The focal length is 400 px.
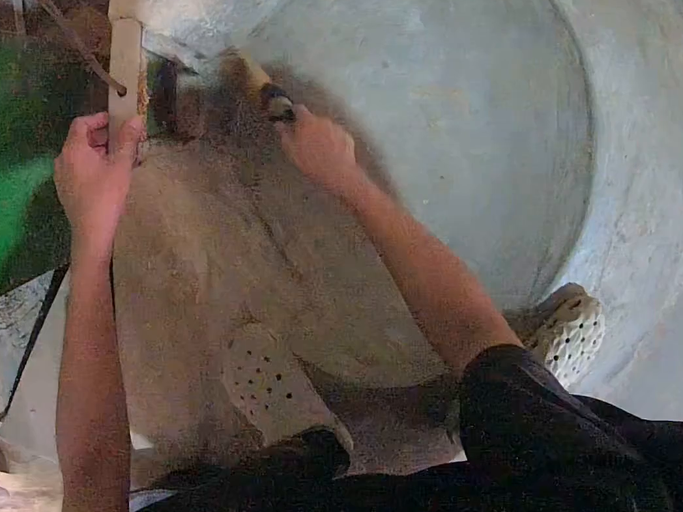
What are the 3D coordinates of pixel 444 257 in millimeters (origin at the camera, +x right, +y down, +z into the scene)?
(114, 2, 431)

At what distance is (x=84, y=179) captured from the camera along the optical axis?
0.317 metres

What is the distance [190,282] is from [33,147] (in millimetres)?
327

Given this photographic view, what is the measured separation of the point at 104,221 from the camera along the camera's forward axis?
0.324m

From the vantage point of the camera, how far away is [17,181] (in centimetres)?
43.8

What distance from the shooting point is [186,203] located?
502 mm

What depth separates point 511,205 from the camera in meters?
0.576

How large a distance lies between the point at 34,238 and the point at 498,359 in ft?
2.207

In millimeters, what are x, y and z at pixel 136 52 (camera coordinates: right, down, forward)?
(-218, -231, 361)

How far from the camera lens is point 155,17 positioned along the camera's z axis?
40.7 cm

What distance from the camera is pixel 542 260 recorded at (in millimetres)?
546

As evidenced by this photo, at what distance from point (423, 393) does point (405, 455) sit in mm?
108

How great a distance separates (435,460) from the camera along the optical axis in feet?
1.977

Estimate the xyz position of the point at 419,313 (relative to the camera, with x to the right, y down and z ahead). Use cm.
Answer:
(8.6, 6.2, 42.9)

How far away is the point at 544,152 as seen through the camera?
1.722 ft
